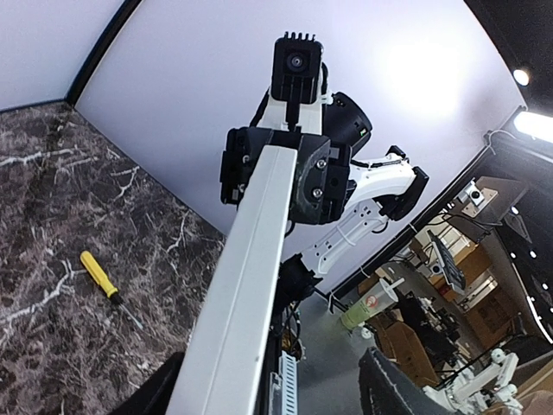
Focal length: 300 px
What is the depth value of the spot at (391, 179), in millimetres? Its depth is about 440 mm.
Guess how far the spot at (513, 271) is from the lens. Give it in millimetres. Maybe 3983 mm.
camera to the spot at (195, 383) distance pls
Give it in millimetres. 60 mm.
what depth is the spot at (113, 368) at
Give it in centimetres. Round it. 31 cm from the camera.
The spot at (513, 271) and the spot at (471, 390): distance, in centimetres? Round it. ~495 cm
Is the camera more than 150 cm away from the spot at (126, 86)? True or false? False.
